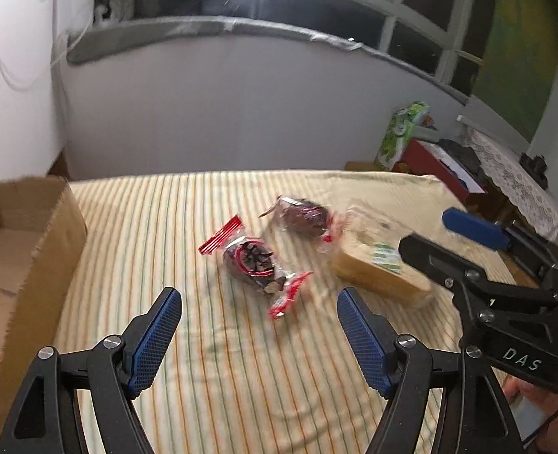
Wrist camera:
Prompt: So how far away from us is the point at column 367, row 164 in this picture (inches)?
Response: 37.7 inches

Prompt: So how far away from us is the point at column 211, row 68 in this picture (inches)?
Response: 21.1 inches

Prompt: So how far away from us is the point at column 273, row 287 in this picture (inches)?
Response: 7.4 inches

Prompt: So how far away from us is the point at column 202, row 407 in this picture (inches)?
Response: 4.9 inches

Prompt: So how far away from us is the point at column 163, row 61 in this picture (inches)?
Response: 18.8 inches

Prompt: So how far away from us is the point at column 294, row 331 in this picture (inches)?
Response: 7.1 inches

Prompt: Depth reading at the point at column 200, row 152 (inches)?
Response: 28.0 inches

